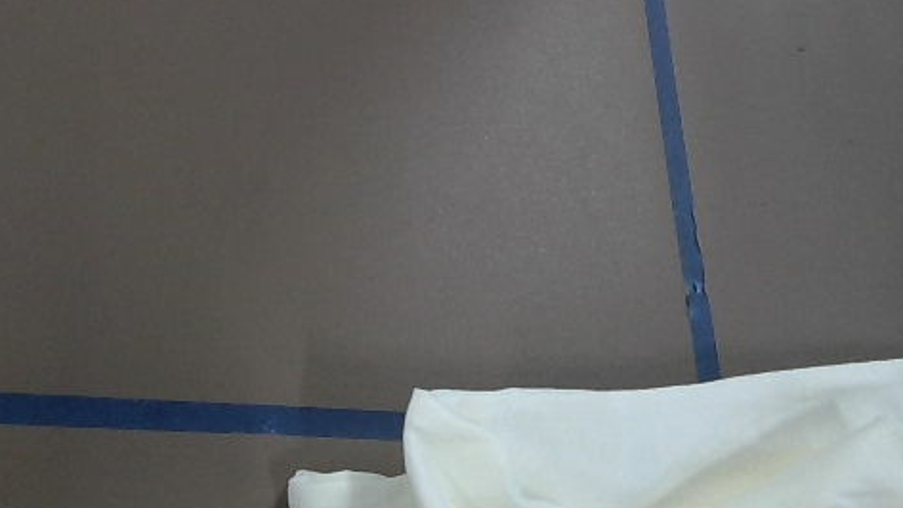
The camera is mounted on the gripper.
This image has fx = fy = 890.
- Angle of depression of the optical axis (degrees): 62
